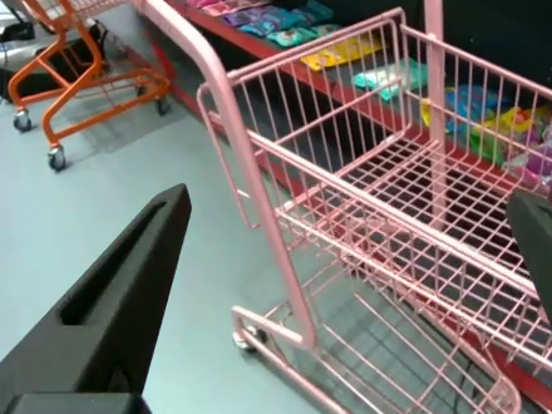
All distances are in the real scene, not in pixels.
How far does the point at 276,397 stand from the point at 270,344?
0.386 ft

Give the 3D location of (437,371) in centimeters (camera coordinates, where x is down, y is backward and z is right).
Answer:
(37.2, -88.5, 36.3)

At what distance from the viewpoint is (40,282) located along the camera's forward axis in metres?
1.300

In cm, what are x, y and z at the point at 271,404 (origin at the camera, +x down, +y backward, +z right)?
(44.8, -92.8, -0.9)

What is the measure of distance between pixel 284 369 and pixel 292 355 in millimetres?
90

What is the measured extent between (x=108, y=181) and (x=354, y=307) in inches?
42.27

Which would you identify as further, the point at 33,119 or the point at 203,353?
the point at 33,119

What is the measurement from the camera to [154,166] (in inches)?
65.85

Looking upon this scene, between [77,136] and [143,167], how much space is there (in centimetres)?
45.1

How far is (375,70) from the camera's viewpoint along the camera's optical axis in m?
0.989

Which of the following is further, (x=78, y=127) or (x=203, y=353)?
(x=78, y=127)

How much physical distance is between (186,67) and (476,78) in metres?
1.517

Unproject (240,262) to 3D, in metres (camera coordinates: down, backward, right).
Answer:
(0.168, -1.253, -0.104)

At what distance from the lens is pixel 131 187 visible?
5.225ft

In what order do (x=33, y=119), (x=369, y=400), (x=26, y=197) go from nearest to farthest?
(x=369, y=400)
(x=26, y=197)
(x=33, y=119)

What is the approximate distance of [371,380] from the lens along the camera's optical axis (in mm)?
926

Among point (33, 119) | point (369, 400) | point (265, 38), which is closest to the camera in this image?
point (369, 400)

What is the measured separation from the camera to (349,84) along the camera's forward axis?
39.32 inches

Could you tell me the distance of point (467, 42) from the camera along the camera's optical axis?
0.963 m

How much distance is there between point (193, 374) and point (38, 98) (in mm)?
1634

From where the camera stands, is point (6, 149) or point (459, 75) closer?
point (459, 75)

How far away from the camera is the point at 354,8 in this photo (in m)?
1.210

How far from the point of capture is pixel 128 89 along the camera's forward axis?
7.066ft
